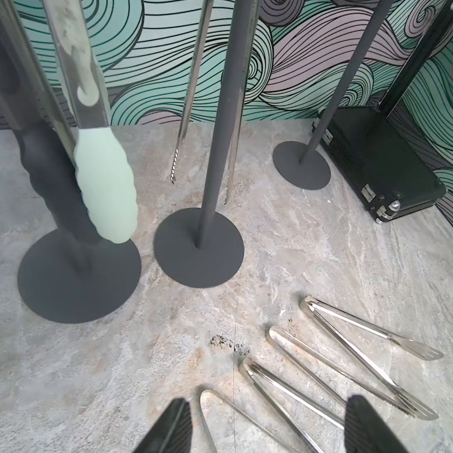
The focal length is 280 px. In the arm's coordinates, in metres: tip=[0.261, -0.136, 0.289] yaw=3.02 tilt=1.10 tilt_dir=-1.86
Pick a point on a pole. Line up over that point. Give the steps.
Pole: pixel (218, 143)
Spot straight below the gripper: (192, 438)
Offset right in the picture ~ -0.025 m (measured in the arm's xy plane; from this camera angle, the point appears right of the landing spot)
Offset up in the picture ~ 0.235 m
Picture right, in the arm's axes = (cos(yaw), sin(yaw)) = (cos(3.02), sin(3.02)) = (-0.993, 0.121)
Picture up, in the arm's axes = (-sin(yaw), cos(yaw)) = (-0.121, -0.993)
Move = offset right * picture right + offset up * picture up = -0.025 * (-0.993, 0.121) + 0.235 * (-0.121, -0.993) = (-0.004, -0.236) m
New position = tip + move = (0.261, -0.136) + (-0.004, -0.236) = (0.257, -0.372) m
Distance to move = sqrt((-0.004)**2 + (-0.236)**2) = 0.236 m
Already lined up (within 0.02 m)? 0.236 >= 0.02, so no
